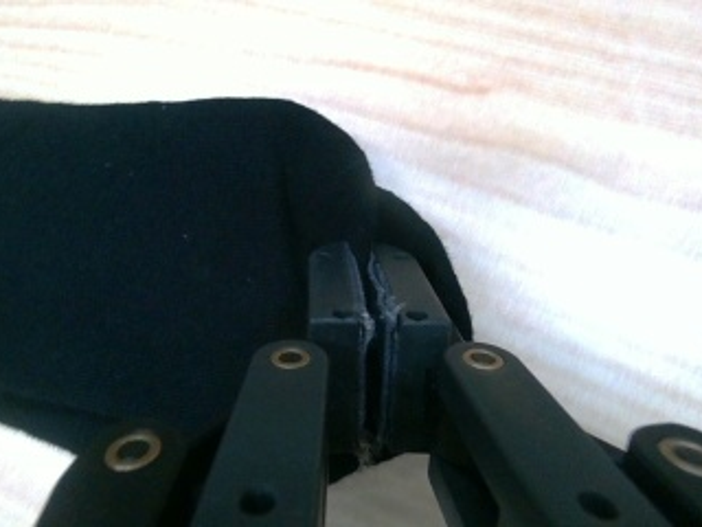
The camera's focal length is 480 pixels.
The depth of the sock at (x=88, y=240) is 112 mm.
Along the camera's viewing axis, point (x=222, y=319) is 99 mm out.
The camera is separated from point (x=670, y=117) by 129 mm.
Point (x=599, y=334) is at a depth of 114 mm.
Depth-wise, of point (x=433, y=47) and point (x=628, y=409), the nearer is point (x=628, y=409).
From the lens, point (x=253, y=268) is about 104 mm away.
